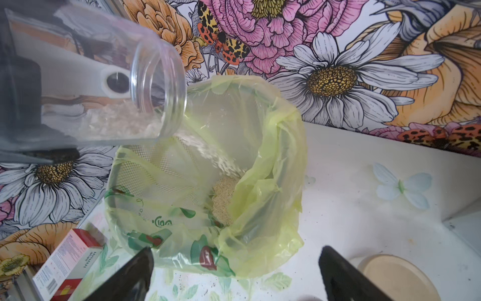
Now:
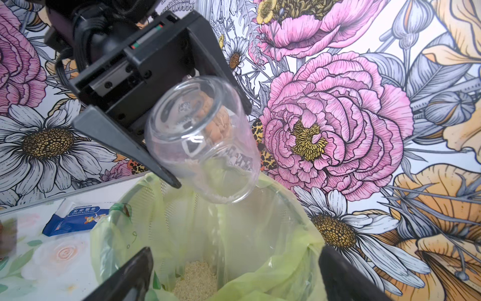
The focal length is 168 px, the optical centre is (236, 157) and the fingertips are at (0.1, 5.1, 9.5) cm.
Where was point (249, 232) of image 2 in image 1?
[240, 136]
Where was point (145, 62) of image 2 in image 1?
out of view
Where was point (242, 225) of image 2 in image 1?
[231, 134]
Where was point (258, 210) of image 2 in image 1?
[236, 113]
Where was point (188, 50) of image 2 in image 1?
out of view
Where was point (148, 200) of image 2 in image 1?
[134, 169]
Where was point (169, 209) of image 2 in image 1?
[165, 161]
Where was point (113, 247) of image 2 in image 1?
[120, 223]
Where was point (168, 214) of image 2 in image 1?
[166, 166]
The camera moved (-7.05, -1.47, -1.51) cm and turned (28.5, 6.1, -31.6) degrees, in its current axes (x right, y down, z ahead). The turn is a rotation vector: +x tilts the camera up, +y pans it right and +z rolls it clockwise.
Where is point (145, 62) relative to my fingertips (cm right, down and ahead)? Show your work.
Match in image 1: out of view, so can't triangulate
Depth by eye ≈ 13.1 cm
Right of the camera ≈ -7.1 cm
Down from the camera ≈ -6.9 cm
Offset = (right, down, depth) - fingertips = (-7.1, -6.9, 13.1) - (0.1, 5.1, 9.5) = (-7.2, -12.0, 3.6) cm
Would the fingertips close on that exact spot? no
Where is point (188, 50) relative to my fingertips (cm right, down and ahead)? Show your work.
Match in image 1: out of view, so can't triangulate
Depth by eye ≈ 15.1 cm
Right of the camera ≈ -4.3 cm
Down from the camera ≈ -9.0 cm
Offset = (right, down, depth) - fingertips = (-4.3, -9.0, 15.1) - (0.1, 5.1, 9.5) = (-4.4, -14.1, 5.6) cm
Would the fingertips close on that exact spot? no
